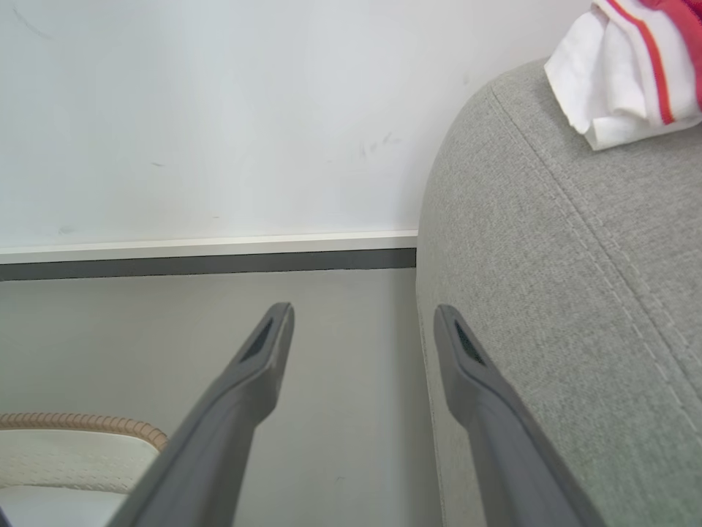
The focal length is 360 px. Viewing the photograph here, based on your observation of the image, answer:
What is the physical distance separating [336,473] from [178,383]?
23.8cm

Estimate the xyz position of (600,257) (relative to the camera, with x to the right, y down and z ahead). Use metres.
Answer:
(0.088, -0.002, 0.121)

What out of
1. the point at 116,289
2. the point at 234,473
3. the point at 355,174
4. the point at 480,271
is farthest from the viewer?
the point at 116,289

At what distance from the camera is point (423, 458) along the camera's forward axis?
14.56 inches

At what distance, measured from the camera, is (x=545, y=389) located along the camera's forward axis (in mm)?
114

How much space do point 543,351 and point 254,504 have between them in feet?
1.162

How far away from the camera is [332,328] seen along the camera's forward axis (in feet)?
1.676

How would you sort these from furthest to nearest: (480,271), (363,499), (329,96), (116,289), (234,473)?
1. (116,289)
2. (329,96)
3. (363,499)
4. (480,271)
5. (234,473)

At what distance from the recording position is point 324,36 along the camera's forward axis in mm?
385

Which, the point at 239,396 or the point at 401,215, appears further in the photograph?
the point at 401,215

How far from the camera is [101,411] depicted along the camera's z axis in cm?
43.1

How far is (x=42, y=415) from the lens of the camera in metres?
0.272

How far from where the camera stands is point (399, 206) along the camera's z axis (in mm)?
515

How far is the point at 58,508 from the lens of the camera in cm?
31.0

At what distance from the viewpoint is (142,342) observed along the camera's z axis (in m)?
0.508

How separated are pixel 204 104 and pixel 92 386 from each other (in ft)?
1.263

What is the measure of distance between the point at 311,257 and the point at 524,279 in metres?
0.456

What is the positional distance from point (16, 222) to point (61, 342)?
0.205 metres

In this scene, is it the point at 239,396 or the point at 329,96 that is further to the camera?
the point at 329,96

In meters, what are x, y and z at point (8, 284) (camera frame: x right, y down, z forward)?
(-0.590, 0.035, 0.610)

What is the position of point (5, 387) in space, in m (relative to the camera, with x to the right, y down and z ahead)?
(-0.463, 0.165, 0.460)

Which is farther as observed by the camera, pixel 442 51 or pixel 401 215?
pixel 401 215

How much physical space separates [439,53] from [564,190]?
307mm
